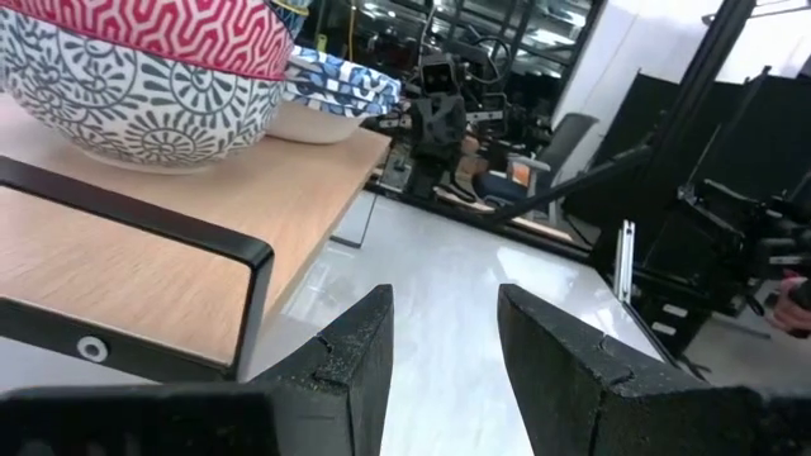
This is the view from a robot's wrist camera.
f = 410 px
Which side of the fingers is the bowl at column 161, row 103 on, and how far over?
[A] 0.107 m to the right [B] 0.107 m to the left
[B]
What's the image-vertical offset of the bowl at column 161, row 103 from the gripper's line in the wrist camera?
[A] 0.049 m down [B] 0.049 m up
[B]
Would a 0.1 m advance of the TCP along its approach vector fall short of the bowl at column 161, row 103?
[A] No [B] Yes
[A]
